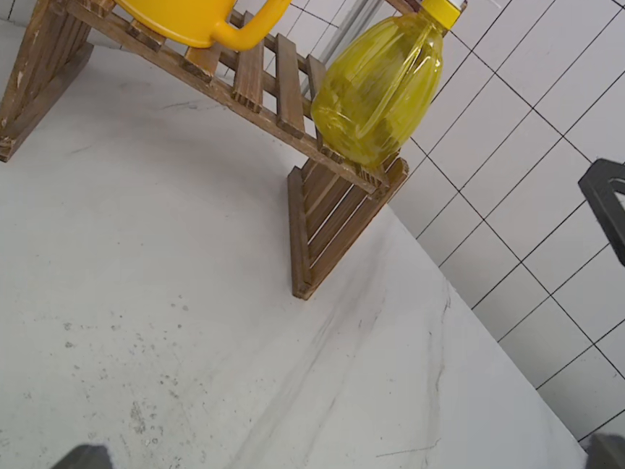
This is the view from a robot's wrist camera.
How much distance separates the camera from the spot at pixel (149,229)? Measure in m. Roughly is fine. 0.43 metres.
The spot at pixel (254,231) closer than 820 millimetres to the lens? Yes.
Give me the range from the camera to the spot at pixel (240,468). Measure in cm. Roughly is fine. 34 centimetres.
